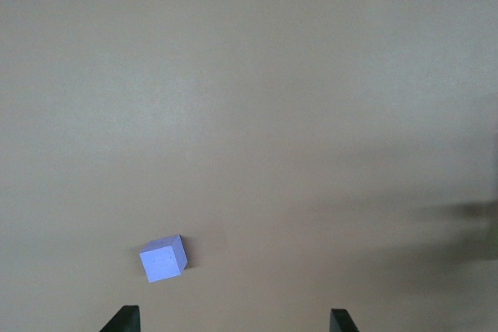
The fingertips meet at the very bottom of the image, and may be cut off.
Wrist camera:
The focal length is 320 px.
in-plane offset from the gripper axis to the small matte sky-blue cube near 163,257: 15.5 centimeters left and 7.1 centimeters down
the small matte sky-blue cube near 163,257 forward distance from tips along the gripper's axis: 40.7 centimeters
